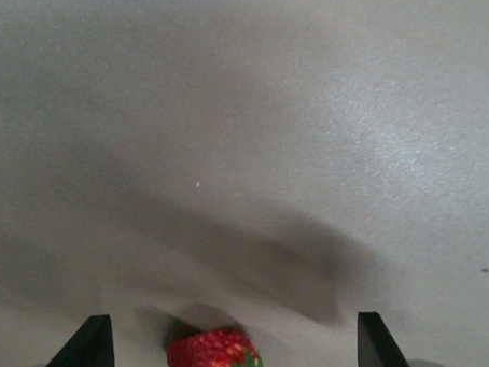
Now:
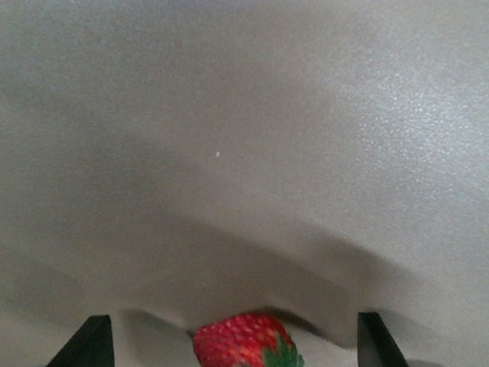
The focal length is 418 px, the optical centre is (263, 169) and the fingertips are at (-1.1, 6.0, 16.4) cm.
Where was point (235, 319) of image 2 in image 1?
[207, 335]
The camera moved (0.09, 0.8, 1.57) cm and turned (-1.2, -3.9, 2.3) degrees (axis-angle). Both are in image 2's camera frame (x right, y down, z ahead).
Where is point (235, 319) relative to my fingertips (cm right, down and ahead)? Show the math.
Same point in image 1: (207, 335)
Lens distortion: small
Corrected for the turn = (207, 335) rotated by (1.2, 3.9, -2.3) degrees = (242, 325)
Parallax in x = 242 - 235 = 7 px, too small to triangulate
Estimated depth: about 14.0 cm
Right of the camera = (x - centre x) * depth / focal length = (235 - 263) * 14.0 / 418 = -0.9 cm
Down from the camera = (y - centre y) * depth / focal length = (319 - 169) * 14.0 / 418 = 5.0 cm
From the fingertips = (right, down, depth) - fingertips = (-0.9, 5.0, 14.0) - (-1.1, 6.0, 16.4) = (0.2, -1.0, -2.4) cm
Between the fingers? maybe
